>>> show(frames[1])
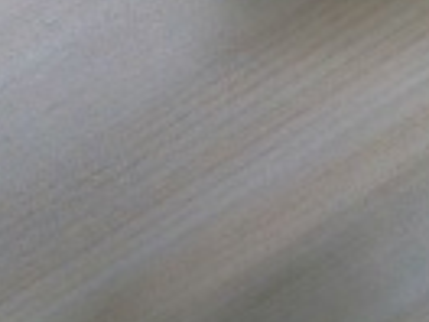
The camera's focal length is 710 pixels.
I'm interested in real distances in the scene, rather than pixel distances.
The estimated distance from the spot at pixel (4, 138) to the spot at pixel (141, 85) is 29 mm.
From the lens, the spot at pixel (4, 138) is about 138 mm away.
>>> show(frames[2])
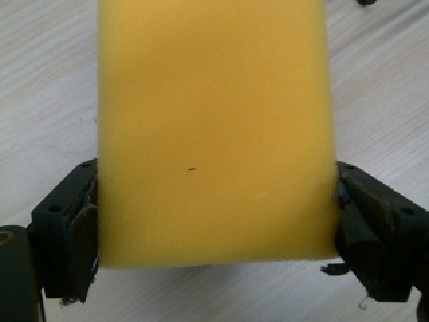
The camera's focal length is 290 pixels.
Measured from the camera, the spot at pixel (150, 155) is 78 mm away.
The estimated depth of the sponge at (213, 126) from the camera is 80 mm.
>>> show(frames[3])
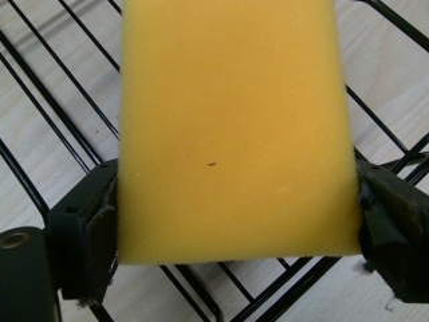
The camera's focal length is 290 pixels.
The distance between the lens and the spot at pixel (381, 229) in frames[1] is 137 mm.
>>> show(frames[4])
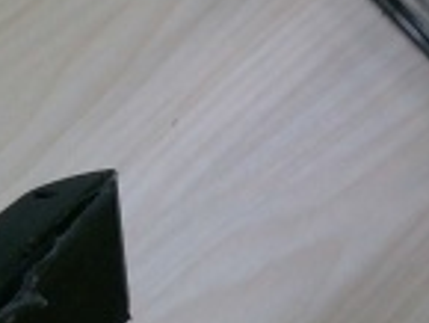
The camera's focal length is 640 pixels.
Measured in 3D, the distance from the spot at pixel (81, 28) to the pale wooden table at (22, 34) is 26 mm.
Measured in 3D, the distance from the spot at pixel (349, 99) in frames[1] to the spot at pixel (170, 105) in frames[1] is 35 mm.
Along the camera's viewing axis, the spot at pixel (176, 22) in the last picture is 277 mm out.
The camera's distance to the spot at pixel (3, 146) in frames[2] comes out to 147 mm.
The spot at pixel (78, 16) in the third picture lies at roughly 169 mm from the camera.
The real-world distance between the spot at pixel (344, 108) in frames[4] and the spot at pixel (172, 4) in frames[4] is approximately 88 mm.
